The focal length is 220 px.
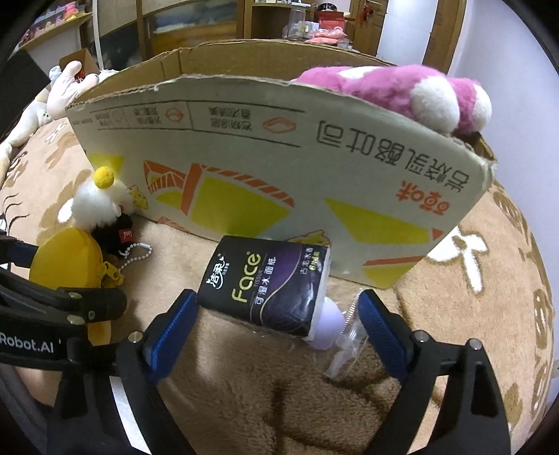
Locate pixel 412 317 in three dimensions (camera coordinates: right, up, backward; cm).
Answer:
(9.0, -5.7, -11.7)

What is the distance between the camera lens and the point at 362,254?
10.4cm

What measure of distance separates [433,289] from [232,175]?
0.16m

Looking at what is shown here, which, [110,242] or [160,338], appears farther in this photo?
[110,242]

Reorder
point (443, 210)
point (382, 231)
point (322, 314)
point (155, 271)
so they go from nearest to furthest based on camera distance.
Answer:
point (443, 210), point (382, 231), point (322, 314), point (155, 271)

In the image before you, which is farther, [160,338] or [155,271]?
[155,271]

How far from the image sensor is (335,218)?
0.09 m

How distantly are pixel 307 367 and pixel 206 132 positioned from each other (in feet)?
0.41

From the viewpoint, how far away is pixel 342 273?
0.12 metres

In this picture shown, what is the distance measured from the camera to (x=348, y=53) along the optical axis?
127 millimetres

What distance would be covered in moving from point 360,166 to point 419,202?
28mm

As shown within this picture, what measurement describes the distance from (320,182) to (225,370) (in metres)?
0.11

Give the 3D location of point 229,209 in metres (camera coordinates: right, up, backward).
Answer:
(-0.025, 0.012, -0.108)

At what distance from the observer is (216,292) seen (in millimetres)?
104

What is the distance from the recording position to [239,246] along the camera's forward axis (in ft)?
0.38

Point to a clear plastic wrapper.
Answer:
[349,343]

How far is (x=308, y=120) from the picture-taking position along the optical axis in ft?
0.19

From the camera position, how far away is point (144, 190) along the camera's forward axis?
4.68 inches

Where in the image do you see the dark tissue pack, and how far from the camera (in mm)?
[266, 284], 101 mm

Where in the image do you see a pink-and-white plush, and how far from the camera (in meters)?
(402,88), 0.045 meters
